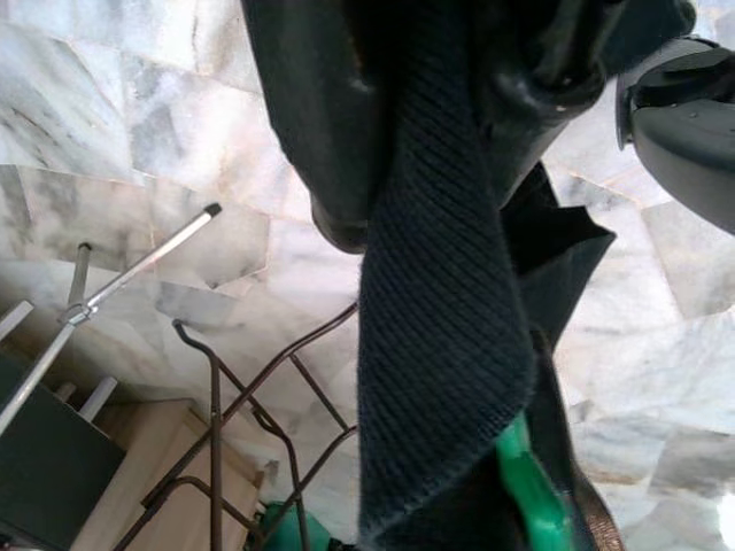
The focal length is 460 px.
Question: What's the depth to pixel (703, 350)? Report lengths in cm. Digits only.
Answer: 103

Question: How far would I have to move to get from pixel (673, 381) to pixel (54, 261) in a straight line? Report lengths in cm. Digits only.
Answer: 161

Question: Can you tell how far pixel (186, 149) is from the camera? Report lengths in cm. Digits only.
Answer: 92

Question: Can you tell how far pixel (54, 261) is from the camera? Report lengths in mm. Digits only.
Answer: 1194

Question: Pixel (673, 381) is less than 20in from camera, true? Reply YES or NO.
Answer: NO

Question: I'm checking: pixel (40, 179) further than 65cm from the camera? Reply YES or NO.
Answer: YES

